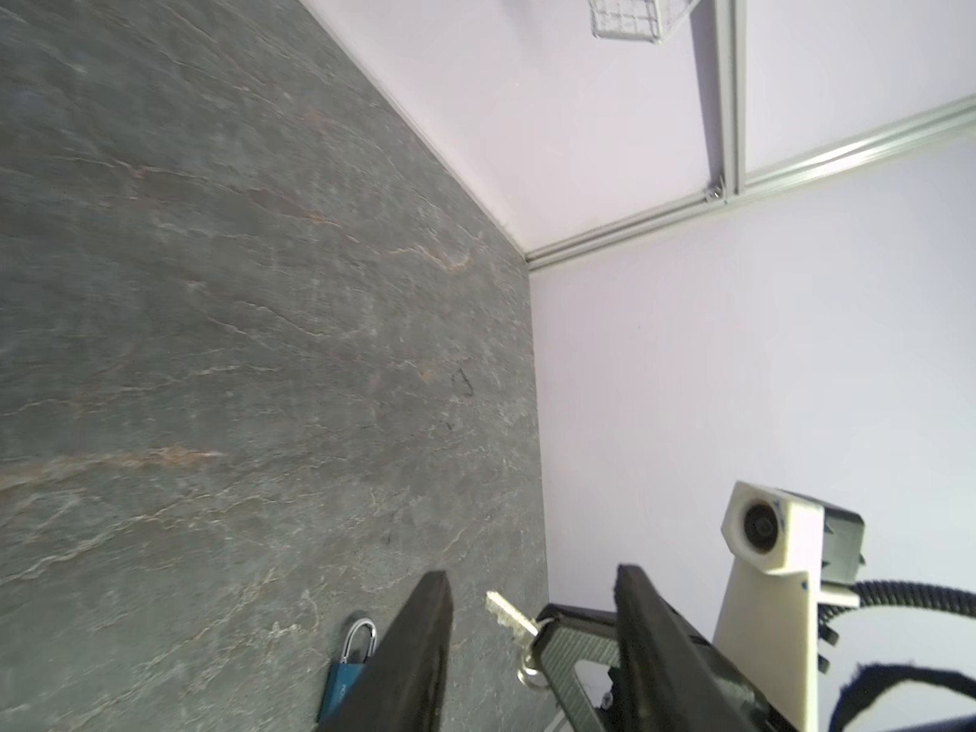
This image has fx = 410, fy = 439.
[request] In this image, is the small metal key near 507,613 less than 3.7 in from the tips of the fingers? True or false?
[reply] true
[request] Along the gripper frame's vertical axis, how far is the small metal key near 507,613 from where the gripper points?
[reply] down by 2.2 in
